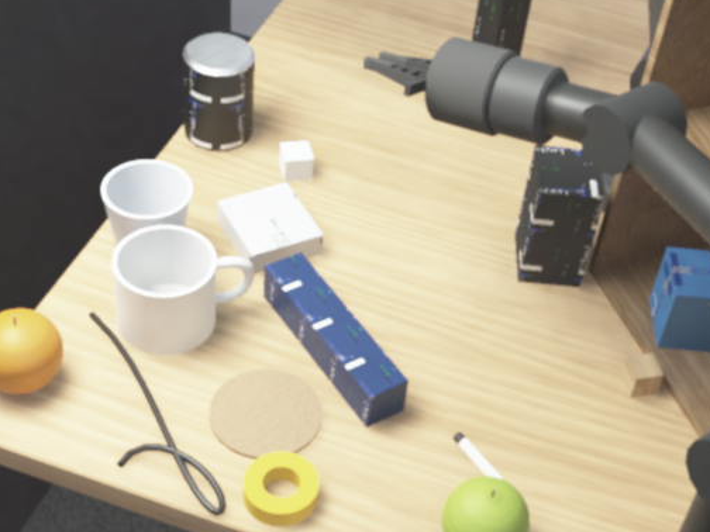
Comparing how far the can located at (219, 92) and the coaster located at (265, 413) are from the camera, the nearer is the coaster.
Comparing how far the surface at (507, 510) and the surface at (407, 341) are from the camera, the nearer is the surface at (507, 510).
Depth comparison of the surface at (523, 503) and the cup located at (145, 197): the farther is the cup located at (145, 197).
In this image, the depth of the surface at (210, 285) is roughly 1160 mm.
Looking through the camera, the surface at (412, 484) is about 1102 mm away.
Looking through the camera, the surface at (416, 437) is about 1139 mm away.
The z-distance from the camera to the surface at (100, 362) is 1173 mm.
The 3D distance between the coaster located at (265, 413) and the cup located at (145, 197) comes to 264 mm.
